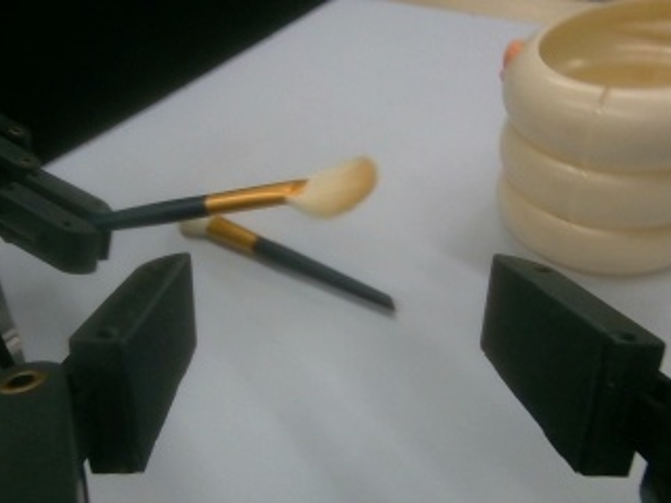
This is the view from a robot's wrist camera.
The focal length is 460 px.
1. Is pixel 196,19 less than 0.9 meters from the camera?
Yes
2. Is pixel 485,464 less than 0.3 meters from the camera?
Yes
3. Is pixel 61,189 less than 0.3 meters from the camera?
Yes
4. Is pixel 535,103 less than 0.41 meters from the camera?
Yes
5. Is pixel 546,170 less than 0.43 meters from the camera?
Yes
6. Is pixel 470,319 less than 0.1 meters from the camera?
No
